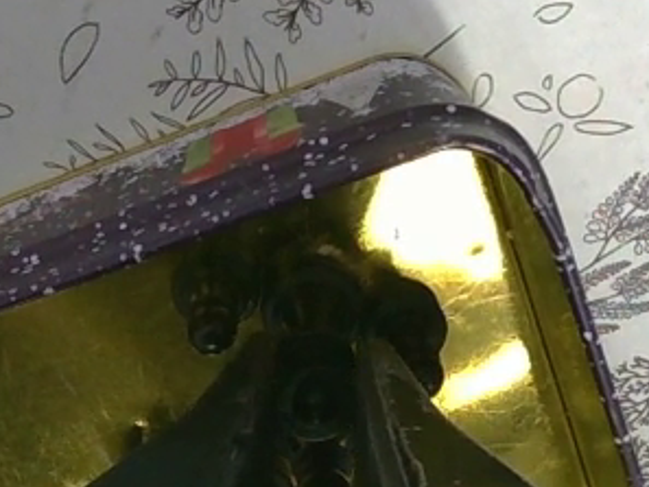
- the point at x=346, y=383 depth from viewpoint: 14.7cm
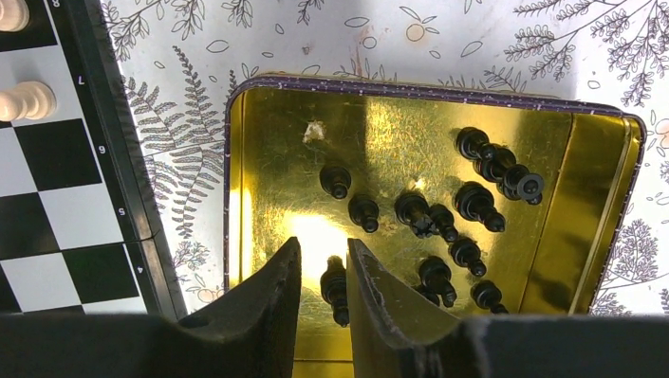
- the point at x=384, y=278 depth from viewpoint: 10.2cm
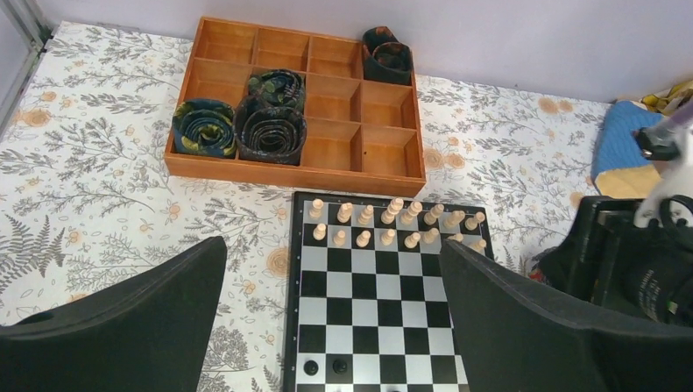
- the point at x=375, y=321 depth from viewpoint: 45.4cm
